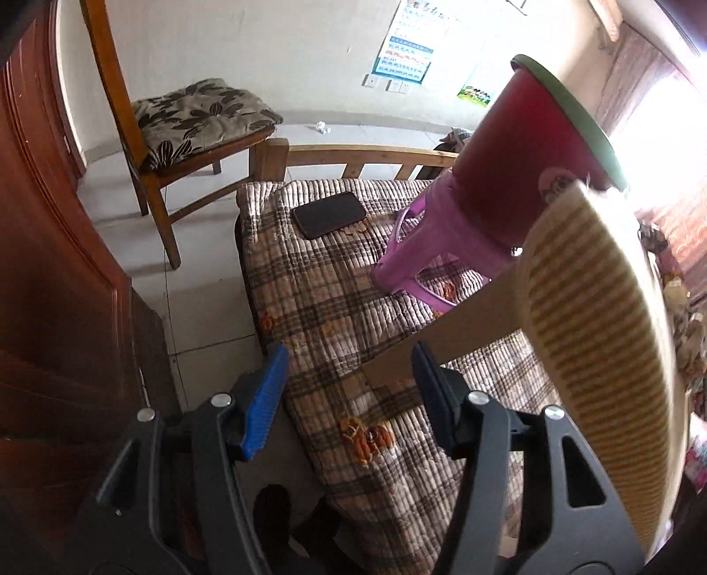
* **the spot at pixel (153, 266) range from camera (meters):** 0.778
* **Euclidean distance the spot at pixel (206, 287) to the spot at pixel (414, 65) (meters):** 1.670
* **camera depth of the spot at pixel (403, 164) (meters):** 0.637
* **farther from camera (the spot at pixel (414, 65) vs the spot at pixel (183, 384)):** spot at pixel (414, 65)
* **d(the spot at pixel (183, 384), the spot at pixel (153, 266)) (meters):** 0.427
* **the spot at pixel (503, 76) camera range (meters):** 1.474
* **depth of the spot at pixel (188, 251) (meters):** 0.855
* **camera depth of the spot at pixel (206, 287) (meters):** 0.824
